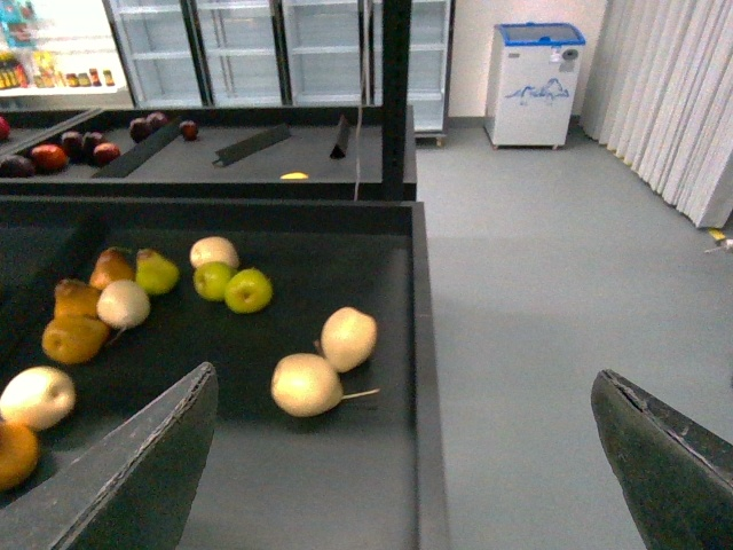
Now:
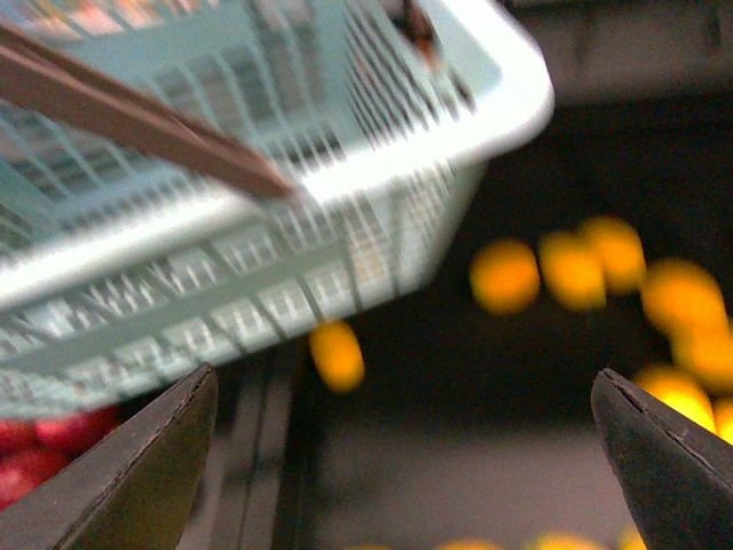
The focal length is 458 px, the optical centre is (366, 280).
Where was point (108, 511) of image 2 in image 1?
on the gripper
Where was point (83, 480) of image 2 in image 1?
on the gripper
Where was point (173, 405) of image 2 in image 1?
on the gripper
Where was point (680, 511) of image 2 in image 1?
on the gripper
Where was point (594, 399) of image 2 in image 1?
on the gripper
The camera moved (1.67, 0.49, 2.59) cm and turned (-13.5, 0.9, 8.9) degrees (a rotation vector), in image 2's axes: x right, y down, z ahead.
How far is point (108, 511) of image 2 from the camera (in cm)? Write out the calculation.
Match in image 1: it moves with the camera, so can't triangulate
Depth ≈ 6.4 cm
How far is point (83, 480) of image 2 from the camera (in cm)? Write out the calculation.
Match in image 1: it moves with the camera, so can't triangulate
Depth ≈ 6.5 cm
